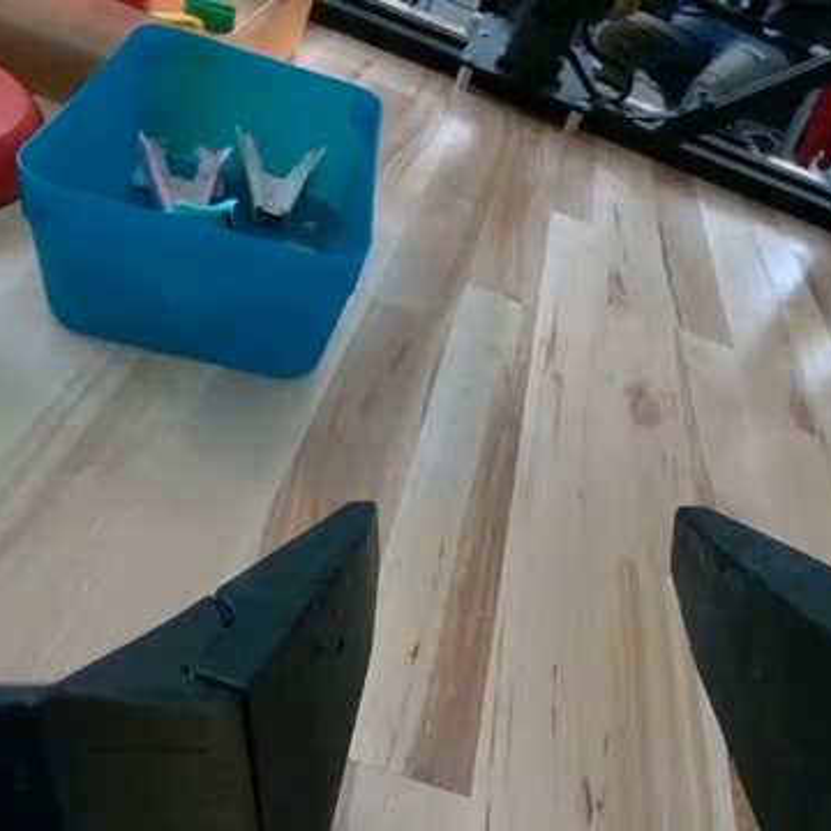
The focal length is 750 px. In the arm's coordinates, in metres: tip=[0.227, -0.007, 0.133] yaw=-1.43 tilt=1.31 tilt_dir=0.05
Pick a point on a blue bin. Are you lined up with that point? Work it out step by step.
Blue bin: pixel (188, 287)
Going straight down, the gripper lands: below the picture
Gap right in the picture ≈ -0.092 m
Gap up in the picture ≈ 0.179 m
Picture right, in the arm's axes = (cos(yaw), sin(yaw)) = (cos(-1.43), sin(-1.43)) = (0.140, -0.990)
Picture up, in the arm's axes = (-sin(yaw), cos(yaw)) = (0.990, 0.140)
Move = gap right × picture right + gap up × picture up = -0.092 × (0.140, -0.990) + 0.179 × (0.990, 0.140) = (0.164, 0.116) m
New position = tip + move = (0.227, -0.007) + (0.164, 0.116) = (0.391, 0.109) m
Length of the move = √(0.164² + 0.116²) = 0.201 m
Lined up (within 0.02 m)? 0.201 ≥ 0.02, so no
